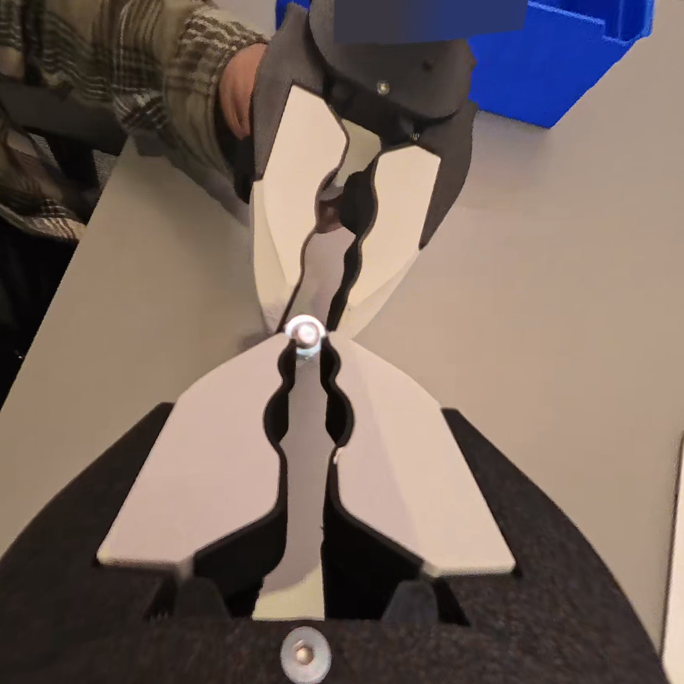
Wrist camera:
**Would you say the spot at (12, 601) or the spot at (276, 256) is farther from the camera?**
the spot at (276, 256)

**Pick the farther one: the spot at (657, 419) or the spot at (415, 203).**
the spot at (657, 419)

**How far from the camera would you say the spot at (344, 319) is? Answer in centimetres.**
16.5 cm

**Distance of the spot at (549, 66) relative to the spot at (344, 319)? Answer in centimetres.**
35.8 cm

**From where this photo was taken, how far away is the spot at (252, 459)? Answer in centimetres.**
7.8 cm

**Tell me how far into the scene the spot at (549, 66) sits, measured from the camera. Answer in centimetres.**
38.5 cm

